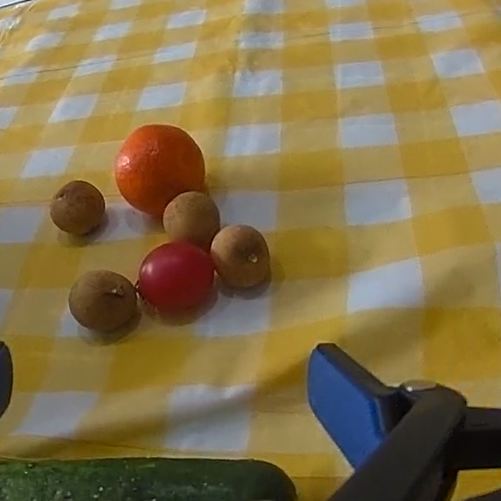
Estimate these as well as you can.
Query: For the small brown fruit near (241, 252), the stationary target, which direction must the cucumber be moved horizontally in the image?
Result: right
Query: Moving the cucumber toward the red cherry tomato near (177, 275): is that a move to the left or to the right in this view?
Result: right
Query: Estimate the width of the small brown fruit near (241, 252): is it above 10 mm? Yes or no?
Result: yes
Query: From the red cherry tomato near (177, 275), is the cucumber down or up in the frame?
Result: down
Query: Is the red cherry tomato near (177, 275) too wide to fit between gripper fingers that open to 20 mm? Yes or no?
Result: yes
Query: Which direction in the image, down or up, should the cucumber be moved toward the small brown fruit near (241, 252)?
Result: up
